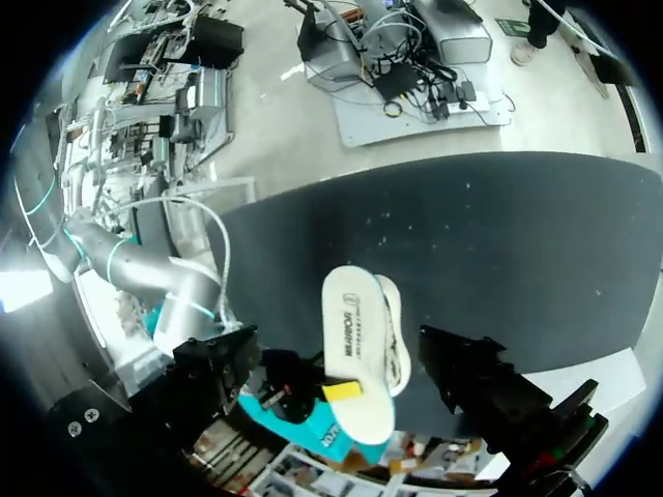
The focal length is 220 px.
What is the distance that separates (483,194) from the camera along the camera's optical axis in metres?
0.23

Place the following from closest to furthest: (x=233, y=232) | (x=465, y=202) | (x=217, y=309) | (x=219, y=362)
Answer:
(x=219, y=362), (x=465, y=202), (x=217, y=309), (x=233, y=232)

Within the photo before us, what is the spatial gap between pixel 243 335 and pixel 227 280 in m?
0.60

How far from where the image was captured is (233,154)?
1460 millimetres

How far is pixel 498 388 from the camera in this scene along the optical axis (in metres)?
0.05

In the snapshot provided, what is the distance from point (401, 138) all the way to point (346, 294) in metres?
0.94

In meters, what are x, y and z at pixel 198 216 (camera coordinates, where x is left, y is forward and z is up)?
(1.553, 1.984, 0.434)

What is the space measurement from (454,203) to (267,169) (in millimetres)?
1363

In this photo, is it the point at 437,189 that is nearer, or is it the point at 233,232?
the point at 437,189

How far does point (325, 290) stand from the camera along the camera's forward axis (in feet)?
0.68

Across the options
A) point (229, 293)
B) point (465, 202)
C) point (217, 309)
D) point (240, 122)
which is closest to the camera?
point (465, 202)

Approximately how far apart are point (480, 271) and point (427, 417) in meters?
0.41

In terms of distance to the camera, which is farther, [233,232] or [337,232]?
[233,232]

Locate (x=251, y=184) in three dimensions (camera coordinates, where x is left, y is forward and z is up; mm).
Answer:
(648, 1420, 518)

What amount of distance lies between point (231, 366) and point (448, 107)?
38.26 inches

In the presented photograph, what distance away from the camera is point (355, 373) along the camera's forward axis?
0.676ft

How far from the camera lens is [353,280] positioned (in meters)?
0.19

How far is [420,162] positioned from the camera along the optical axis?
0.26 m

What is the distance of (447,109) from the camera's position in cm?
63.9

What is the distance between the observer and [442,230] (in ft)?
0.91

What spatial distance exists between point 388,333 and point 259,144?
1.49 m

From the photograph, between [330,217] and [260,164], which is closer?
[330,217]

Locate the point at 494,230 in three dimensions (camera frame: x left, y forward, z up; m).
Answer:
(-0.204, 0.239, 0.035)
